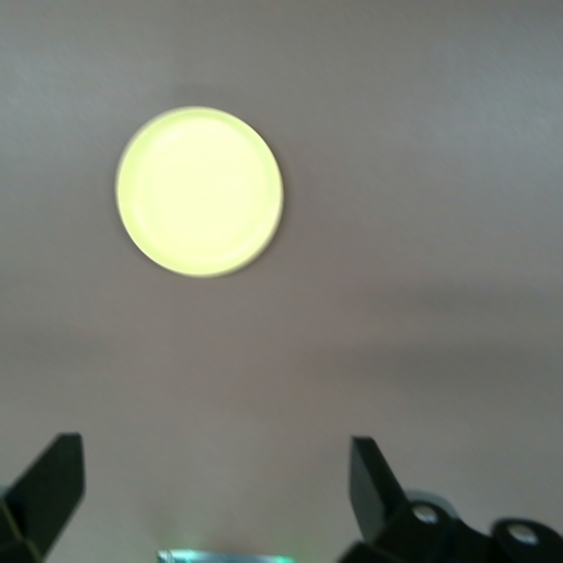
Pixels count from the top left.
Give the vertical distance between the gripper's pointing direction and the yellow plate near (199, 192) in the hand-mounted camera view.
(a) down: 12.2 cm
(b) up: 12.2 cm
b
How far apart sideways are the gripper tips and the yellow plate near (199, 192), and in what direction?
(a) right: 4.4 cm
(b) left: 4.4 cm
b
